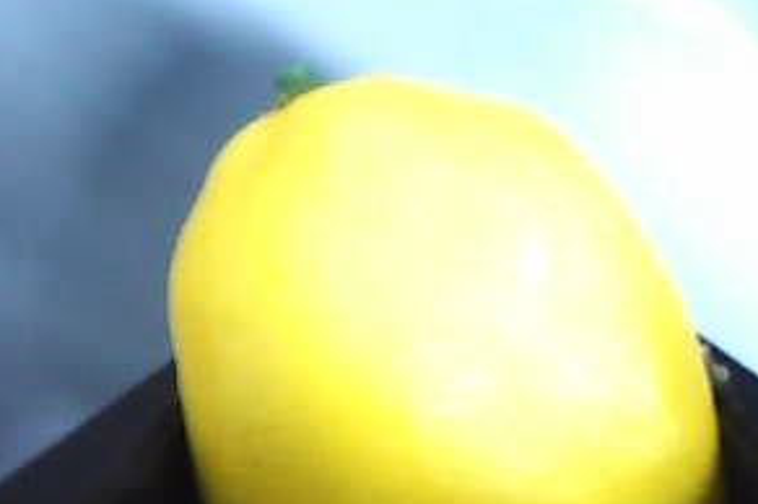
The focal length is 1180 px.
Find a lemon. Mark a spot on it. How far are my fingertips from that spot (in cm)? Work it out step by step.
Where the fingertips would meet: pixel (452, 375), depth ≈ 13.3 cm
Lemon: pixel (447, 406), depth ≈ 9.4 cm
Ahead = object depth - fingertip depth = 9.4 - 13.3 = -3.9 cm
Right of the fingertips ≈ 0.0 cm
Down from the fingertips ≈ -0.5 cm
Total distance = sqrt(ahead^2 + right^2 + down^2) = sqrt((-3.9)^2 + 0.0^2 + (-0.5)^2) = 3.9 cm
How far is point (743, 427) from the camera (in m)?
0.108
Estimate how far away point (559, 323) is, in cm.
9.8
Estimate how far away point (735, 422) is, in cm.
10.9
